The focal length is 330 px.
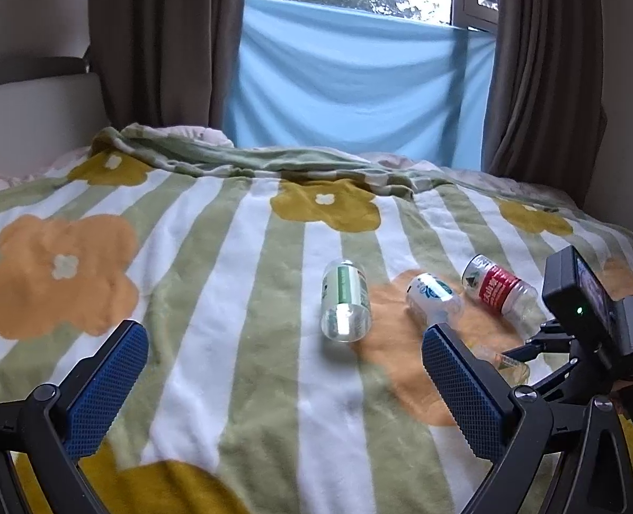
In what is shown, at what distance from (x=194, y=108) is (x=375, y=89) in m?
0.679

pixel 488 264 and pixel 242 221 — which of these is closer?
pixel 488 264

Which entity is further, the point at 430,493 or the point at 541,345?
the point at 430,493

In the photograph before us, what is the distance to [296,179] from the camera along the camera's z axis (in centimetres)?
84.2

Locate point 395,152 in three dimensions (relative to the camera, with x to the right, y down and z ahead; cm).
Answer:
(32.4, -41.3, 124.8)

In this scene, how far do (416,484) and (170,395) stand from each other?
0.266m

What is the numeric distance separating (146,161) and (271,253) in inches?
18.35

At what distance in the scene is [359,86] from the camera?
3.681 feet

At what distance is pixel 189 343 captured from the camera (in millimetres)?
370

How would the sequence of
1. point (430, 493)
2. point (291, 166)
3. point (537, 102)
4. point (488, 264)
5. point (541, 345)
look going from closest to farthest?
point (541, 345), point (430, 493), point (488, 264), point (291, 166), point (537, 102)

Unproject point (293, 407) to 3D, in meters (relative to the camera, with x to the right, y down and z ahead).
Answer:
(-0.022, 0.161, 0.323)

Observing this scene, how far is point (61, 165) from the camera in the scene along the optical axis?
64.1 centimetres

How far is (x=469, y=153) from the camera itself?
3.969 feet

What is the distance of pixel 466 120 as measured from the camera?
3.856 feet

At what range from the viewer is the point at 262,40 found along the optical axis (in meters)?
0.994

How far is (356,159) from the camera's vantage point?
921 millimetres

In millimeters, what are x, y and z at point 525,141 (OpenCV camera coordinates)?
(844, -439, 1058)

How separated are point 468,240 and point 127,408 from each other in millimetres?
686

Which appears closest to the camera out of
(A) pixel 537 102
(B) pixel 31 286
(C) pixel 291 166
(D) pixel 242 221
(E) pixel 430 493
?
(E) pixel 430 493

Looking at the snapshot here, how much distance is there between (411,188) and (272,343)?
0.626 metres

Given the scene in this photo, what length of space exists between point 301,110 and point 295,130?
79 millimetres

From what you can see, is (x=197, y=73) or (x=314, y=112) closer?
(x=197, y=73)

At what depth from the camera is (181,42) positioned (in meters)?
0.790
